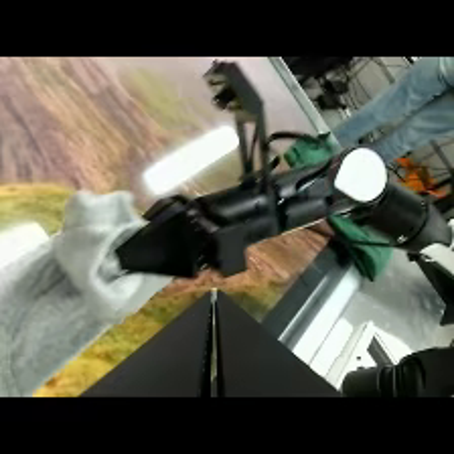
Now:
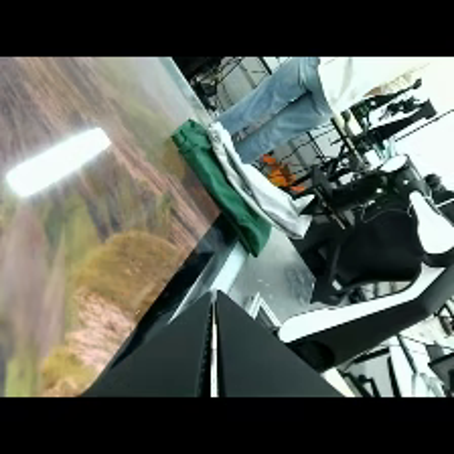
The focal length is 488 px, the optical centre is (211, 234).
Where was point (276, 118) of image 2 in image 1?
[412, 118]
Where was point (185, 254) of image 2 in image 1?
[291, 281]
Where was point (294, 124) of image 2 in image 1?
[434, 124]
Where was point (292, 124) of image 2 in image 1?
[432, 124]
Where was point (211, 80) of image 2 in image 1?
[342, 77]
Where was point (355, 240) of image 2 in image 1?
out of view
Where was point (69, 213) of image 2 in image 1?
hidden
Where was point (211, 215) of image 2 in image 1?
[323, 237]
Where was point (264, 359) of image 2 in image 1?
on the gripper
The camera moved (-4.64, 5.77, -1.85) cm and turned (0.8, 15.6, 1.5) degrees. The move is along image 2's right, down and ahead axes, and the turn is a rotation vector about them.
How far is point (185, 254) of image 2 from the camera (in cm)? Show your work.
Same point in image 1: (291, 281)
Lens distortion: small
Corrected for the turn = (291, 281) rotated by (-0.8, -15.6, -1.5) degrees = (159, 287)
Parallax in y = 287 − 254 = 33 px
Pixels from centre = 287 − 234 = 53 px
Depth = (focal length × move down − pixels from centre × move ahead) ÷ parallax = (488 × 5.77 − 53 × (-1.85)) ÷ 33 = (2815.76 − (-98.05)) ÷ 33 = 2913.81 ÷ 33 = 88.3 cm
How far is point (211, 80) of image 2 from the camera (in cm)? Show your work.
Same point in image 1: (342, 77)
Lens distortion: small
Corrected for the turn = (342, 77) rotated by (-0.8, -15.6, -1.5) degrees = (202, 88)
Parallax in x = 202 − 211 = -9 px, too small to triangulate
Estimated depth ≈ 291.5 cm
